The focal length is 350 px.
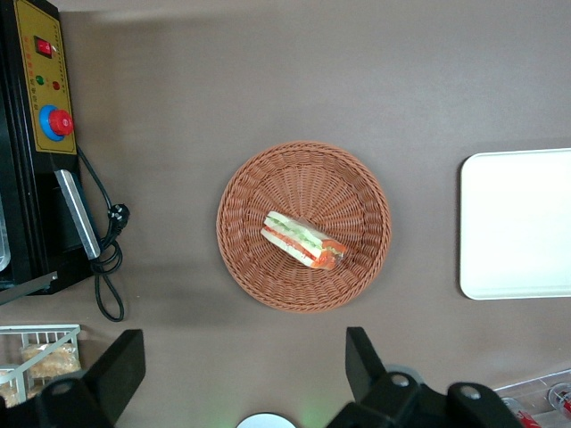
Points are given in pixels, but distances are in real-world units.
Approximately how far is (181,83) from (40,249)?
0.36 m

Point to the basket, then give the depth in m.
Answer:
[303, 174], 0.613 m

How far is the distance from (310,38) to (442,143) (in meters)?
0.29

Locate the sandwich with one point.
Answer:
(302, 241)

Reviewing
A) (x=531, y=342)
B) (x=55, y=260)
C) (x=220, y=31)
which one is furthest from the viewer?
(x=531, y=342)

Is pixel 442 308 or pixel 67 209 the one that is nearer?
pixel 67 209

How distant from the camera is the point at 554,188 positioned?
60.4 cm

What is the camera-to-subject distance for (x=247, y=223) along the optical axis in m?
0.63

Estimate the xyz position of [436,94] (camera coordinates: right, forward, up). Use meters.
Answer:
(0.258, 0.597, 0.215)

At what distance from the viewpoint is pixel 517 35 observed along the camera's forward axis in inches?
22.79

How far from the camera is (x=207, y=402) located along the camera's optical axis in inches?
27.33

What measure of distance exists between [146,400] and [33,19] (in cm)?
71.1

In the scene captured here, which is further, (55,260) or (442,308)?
(442,308)

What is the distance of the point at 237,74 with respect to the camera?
0.61 m

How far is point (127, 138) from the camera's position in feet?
2.09

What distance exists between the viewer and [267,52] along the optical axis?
1.982 feet

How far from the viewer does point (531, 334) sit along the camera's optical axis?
64.1cm

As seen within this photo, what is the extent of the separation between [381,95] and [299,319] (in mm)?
436

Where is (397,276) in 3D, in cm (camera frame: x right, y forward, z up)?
(20.3, 64.1, -10.8)
